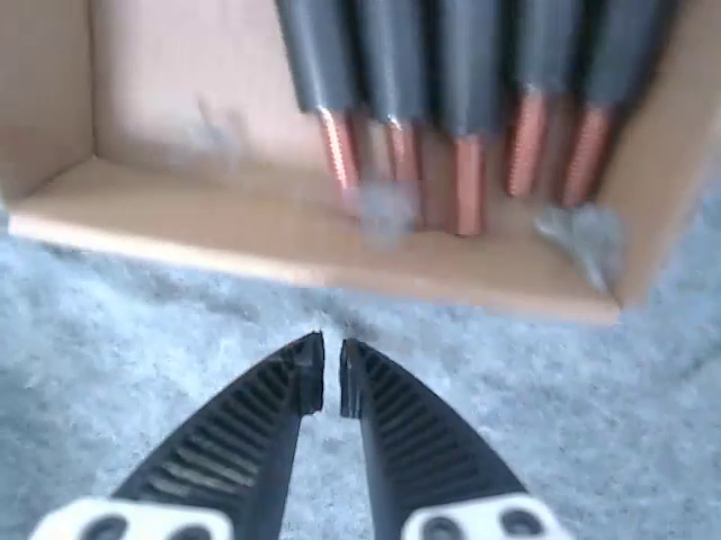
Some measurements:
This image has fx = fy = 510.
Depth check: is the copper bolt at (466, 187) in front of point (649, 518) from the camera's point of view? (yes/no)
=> Yes
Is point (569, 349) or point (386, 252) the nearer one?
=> point (386, 252)
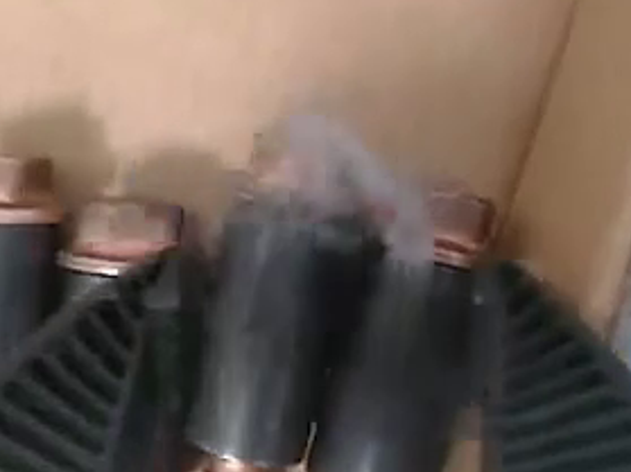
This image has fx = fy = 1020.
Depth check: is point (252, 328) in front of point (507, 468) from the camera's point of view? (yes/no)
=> No
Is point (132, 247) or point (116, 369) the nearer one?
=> point (116, 369)
